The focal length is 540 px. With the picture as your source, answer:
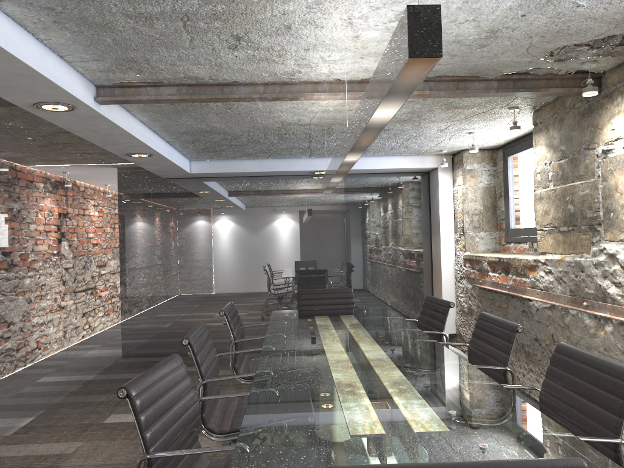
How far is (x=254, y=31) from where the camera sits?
2.30 metres

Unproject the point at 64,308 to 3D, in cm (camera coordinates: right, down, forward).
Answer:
(-213, 64, 464)

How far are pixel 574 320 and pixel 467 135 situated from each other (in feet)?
6.65

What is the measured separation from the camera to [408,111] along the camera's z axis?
151 inches

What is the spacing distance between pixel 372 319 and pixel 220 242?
2.97 m

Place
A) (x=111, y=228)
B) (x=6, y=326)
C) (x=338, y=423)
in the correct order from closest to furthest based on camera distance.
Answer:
(x=338, y=423)
(x=6, y=326)
(x=111, y=228)

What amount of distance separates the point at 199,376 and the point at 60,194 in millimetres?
2949

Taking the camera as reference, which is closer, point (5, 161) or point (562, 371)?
point (562, 371)

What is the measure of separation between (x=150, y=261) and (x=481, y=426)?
17.0ft

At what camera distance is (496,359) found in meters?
2.57

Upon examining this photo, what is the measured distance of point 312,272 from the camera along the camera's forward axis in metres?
6.25

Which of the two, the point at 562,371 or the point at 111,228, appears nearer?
the point at 562,371

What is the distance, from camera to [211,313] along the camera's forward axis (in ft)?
20.3

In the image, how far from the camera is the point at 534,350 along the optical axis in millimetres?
4026

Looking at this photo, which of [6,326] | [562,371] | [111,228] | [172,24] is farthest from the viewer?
[111,228]

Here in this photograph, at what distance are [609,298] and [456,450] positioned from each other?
6.95 ft

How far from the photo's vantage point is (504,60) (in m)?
2.77

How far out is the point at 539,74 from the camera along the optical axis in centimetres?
308

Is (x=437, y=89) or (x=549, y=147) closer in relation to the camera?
(x=437, y=89)

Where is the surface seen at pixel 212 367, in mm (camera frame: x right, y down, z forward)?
(-486, 654, 2653)

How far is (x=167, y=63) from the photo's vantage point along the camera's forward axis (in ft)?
8.80

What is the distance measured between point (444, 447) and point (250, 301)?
16.2 ft

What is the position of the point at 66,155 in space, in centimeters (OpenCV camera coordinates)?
(-217, -69, 478)
